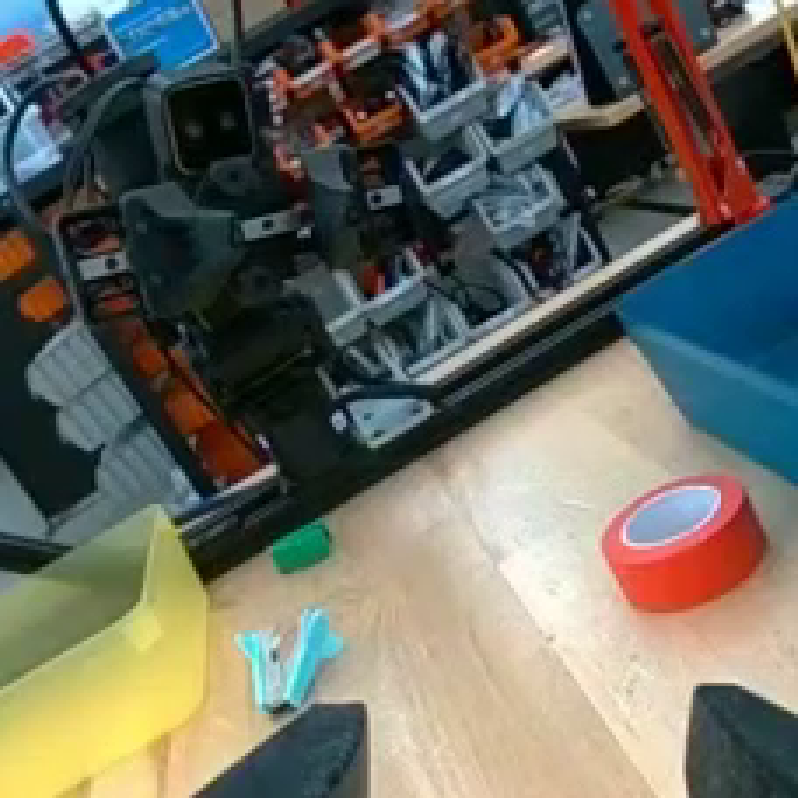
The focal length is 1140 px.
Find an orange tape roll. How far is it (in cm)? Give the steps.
Location: (680, 547)
Edges: (618, 576), (753, 509)
Span in pixels = sqrt((753 - 618)^2 + (576 - 509)^2) = 151 px
True span ≈ 5.7 cm
Depth = focal length * true span / span in pixels = 1140 * 5.7 / 151 = 43.0 cm
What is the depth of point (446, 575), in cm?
57.6
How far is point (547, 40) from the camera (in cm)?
258.7
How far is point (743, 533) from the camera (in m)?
0.43
